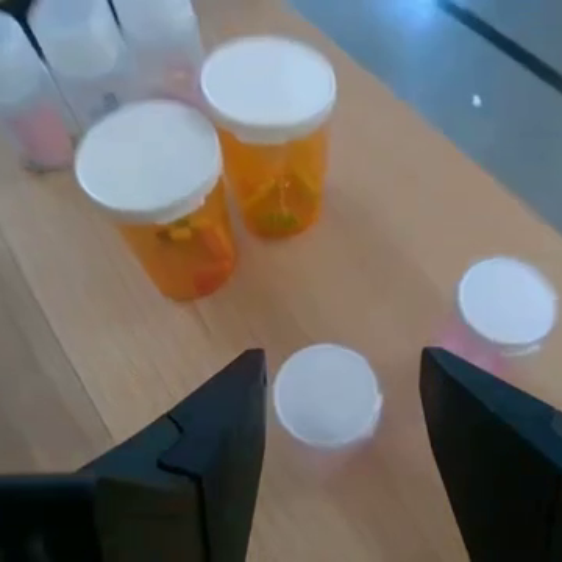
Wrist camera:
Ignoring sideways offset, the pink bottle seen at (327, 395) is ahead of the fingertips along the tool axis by 1.2 centimetres.
